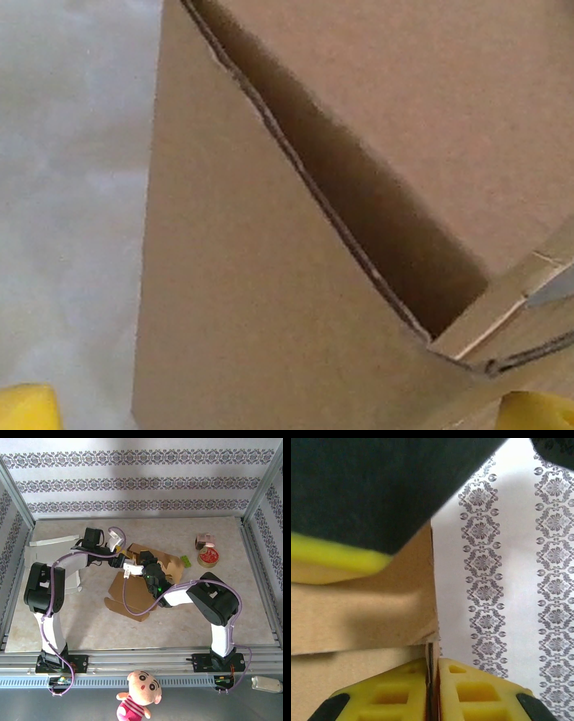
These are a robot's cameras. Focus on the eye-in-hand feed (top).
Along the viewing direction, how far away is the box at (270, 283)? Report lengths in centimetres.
7.7 cm

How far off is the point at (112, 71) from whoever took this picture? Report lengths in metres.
0.245 m

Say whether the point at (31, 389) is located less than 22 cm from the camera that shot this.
yes

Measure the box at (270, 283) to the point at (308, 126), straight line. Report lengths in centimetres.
2.1 cm

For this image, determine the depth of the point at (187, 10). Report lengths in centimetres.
6.9 cm

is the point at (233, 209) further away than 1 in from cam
yes

